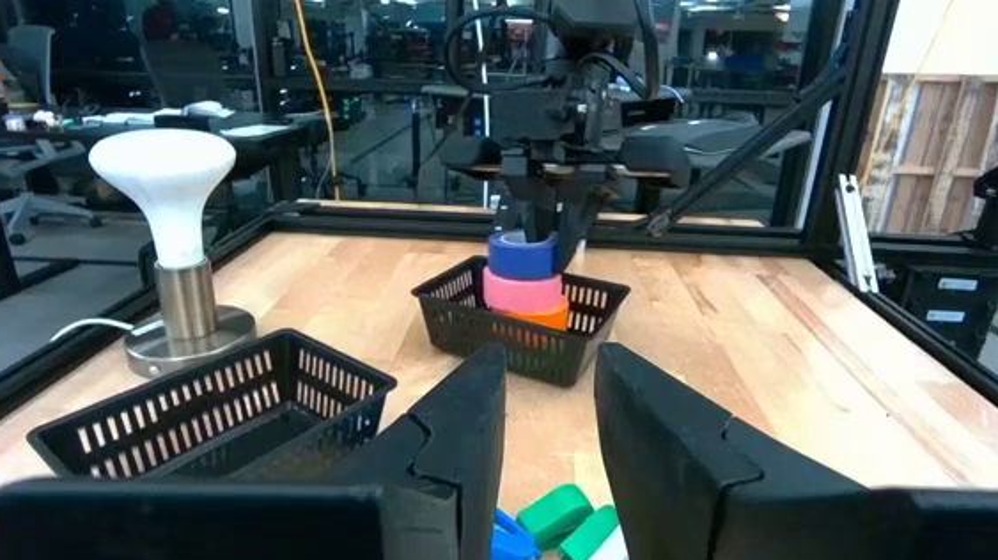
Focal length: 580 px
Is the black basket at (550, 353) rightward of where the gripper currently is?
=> yep
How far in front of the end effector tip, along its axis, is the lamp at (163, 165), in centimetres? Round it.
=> 30
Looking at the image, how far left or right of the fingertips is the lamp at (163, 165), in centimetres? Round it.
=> 24 left
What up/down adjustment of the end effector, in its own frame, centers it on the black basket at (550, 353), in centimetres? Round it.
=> 15 down
